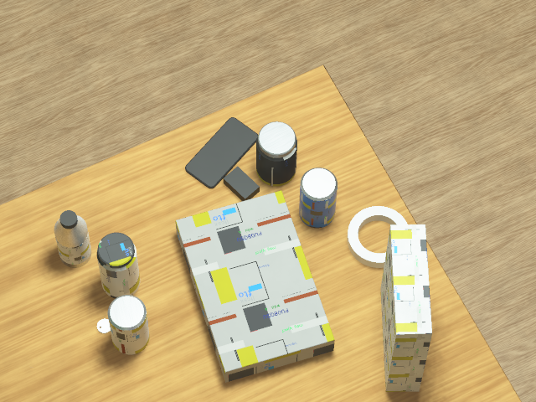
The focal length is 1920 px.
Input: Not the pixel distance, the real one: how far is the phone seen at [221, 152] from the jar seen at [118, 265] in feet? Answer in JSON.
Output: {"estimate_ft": 1.2}
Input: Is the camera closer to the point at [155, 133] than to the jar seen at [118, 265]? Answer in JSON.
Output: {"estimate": false}
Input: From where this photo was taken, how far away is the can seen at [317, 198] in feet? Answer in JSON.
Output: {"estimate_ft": 11.1}
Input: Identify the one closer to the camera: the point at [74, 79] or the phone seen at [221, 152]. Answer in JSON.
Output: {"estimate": "phone seen at [221, 152]"}
